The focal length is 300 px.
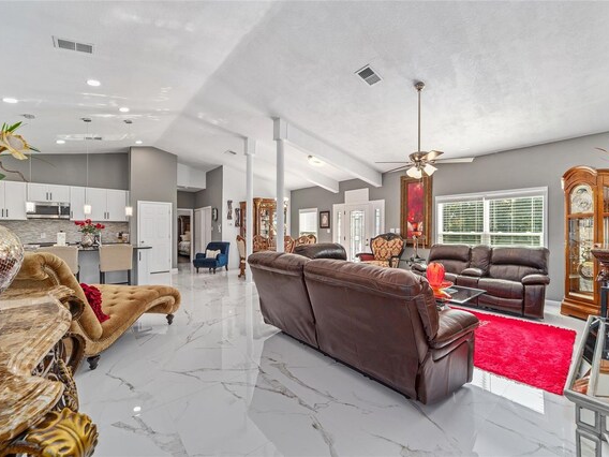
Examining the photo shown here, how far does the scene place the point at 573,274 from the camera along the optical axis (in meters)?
4.17

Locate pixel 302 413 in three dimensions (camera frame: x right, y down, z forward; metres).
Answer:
(-0.01, 1.21, 1.97)

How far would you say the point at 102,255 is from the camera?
5.54m

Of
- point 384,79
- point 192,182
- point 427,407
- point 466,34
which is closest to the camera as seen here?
point 427,407

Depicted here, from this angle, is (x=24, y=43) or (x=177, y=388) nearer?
(x=177, y=388)

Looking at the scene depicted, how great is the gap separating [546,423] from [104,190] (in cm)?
869

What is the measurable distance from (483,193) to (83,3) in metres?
6.20

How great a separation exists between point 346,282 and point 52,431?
5.80 ft

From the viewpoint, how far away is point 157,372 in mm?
2564

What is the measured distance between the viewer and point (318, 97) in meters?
4.53

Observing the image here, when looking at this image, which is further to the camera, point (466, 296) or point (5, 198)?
point (5, 198)

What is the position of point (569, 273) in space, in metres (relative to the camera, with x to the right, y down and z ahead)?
(3.81, 0.64, 4.18)

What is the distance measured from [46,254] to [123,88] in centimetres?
320

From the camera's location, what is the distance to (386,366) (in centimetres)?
211

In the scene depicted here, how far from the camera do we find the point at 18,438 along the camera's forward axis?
491 mm

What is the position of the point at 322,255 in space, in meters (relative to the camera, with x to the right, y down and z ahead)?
(0.29, 0.43, 4.73)

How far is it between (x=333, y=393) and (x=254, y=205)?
698 centimetres

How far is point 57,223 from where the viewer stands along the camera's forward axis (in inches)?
276

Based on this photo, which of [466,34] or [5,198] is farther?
[5,198]

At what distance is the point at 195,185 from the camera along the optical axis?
9897 mm

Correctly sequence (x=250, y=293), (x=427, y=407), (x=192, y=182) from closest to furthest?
1. (x=427, y=407)
2. (x=250, y=293)
3. (x=192, y=182)

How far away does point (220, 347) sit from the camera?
309 cm

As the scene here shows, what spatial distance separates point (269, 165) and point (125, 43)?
5.63 meters
